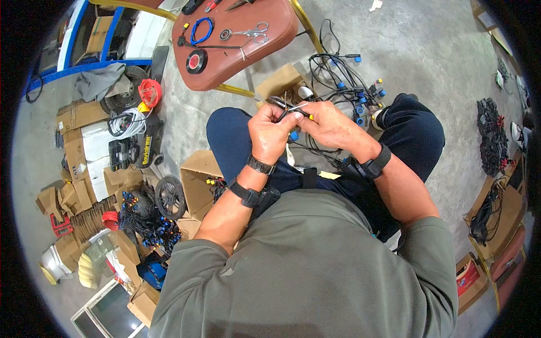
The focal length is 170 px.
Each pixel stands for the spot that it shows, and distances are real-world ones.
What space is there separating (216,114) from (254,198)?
230 millimetres

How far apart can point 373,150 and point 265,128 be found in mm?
190

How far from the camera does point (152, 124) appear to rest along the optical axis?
1.034 meters

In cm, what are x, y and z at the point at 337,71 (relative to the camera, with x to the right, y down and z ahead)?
(27.7, -44.9, 64.3)

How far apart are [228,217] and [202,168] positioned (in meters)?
0.517

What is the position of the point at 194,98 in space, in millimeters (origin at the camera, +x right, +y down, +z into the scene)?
(-517, -472, 962)

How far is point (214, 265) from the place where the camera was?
237mm

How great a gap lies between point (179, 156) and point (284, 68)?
1041 millimetres

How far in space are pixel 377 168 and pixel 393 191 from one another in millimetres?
55

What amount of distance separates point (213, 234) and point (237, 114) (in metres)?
0.283

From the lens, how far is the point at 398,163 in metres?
0.250

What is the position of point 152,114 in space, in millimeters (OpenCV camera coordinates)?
(-924, -433, 1014)

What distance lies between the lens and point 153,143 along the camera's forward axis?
3.795 ft

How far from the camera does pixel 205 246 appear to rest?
0.923 feet

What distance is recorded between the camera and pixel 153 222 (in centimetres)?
122.6

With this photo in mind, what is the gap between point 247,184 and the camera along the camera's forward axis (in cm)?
32.6

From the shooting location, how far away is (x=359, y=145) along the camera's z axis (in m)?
0.266

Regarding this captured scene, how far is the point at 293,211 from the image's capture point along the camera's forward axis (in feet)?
0.989
